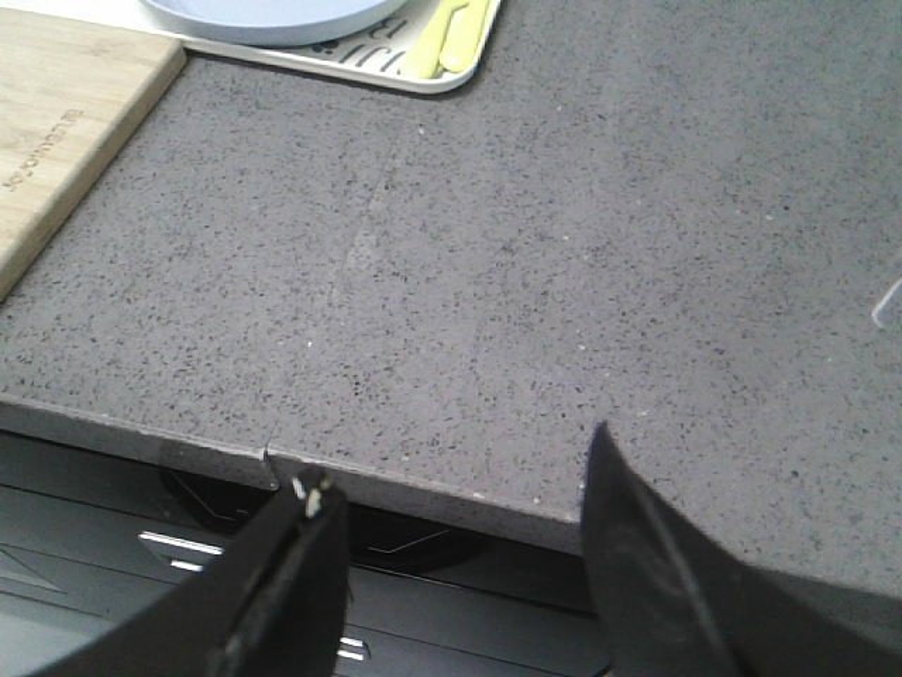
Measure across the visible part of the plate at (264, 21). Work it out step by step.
True span: about 14.2 cm
Opposite edges: (161, 23), (375, 23)
Span in the image = 375 - 161 = 214 px
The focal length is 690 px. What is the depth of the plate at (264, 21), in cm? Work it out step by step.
Distance from the camera = focal length * true span / span in the image = 690 * 14.2 / 214 = 45.8 cm
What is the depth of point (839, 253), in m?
0.384
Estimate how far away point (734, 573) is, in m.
0.078
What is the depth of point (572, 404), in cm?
32.3
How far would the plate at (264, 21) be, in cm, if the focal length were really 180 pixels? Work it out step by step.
Distance from the camera = focal length * true span / span in the image = 180 * 14.2 / 214 = 11.9 cm
